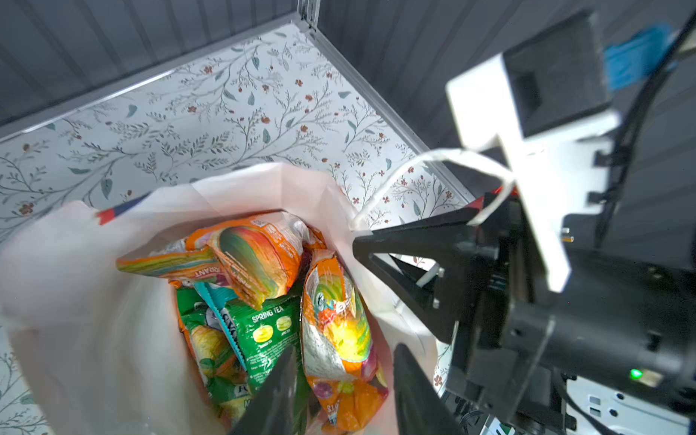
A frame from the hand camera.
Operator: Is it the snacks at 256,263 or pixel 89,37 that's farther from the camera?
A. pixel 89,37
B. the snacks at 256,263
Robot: A
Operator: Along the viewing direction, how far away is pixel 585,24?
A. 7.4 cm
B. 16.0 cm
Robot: A
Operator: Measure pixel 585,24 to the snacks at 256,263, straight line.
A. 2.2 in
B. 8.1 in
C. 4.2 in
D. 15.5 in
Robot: B
